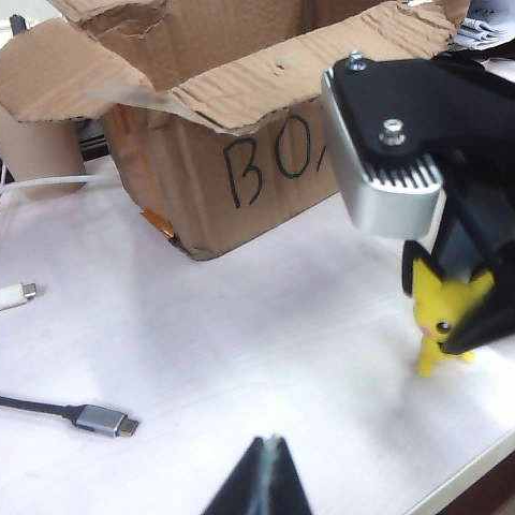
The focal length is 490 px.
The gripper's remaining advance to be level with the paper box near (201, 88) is 179 millimetres.
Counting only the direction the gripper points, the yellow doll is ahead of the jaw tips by 117 millimetres.
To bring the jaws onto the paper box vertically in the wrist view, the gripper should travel 37 millimetres up.
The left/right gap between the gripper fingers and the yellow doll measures 63 millimetres to the right.
